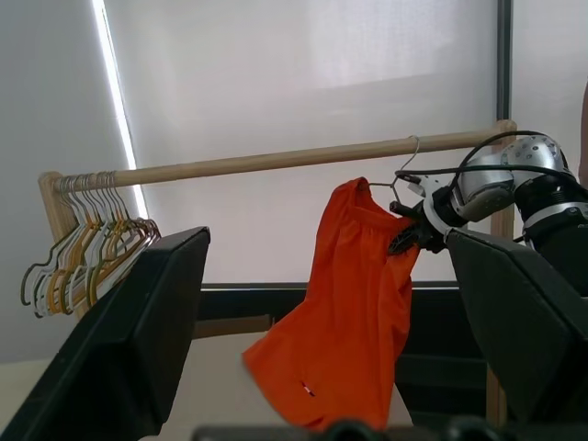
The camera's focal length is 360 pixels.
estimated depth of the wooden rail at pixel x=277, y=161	67.5 centimeters
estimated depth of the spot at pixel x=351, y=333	56.7 centimeters
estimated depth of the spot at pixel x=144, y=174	67.6 centimeters
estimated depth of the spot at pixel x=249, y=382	57.6 centimeters
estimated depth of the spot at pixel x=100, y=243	69.2 centimeters
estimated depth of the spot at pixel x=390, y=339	49.7 centimeters
